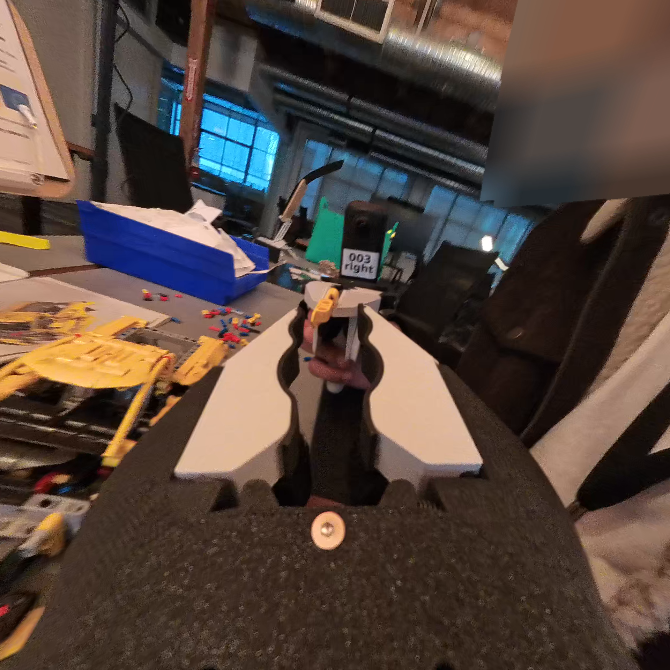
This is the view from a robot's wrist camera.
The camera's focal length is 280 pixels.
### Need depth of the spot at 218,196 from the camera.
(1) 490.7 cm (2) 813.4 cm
(1)

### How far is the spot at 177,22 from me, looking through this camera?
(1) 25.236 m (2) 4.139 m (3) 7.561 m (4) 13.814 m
(2)

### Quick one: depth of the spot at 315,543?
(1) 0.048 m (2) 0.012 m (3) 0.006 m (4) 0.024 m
(1)

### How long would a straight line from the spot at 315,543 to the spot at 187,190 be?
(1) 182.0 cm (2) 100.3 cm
(1)

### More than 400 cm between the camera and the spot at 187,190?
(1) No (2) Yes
(1)

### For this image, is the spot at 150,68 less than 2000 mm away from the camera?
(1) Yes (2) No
(2)

